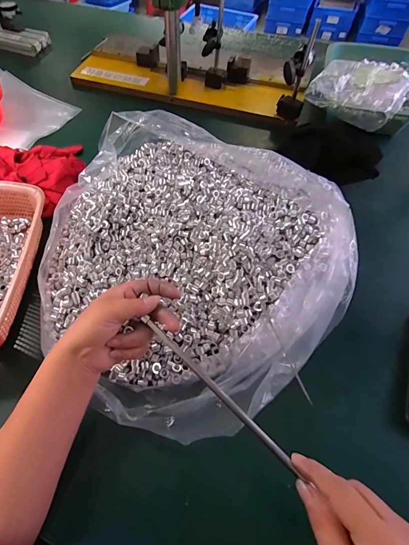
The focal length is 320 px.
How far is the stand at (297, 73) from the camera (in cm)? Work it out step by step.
Endpoints: (315, 20), (292, 121)
Physical size ~ 21.2 cm
Apparent size = sqrt((315 - 292)**2 + (121 - 20)**2) = 104 px
Depth = focal length * physical size / apparent size = 320 * 21.2 / 104 = 65.2 cm
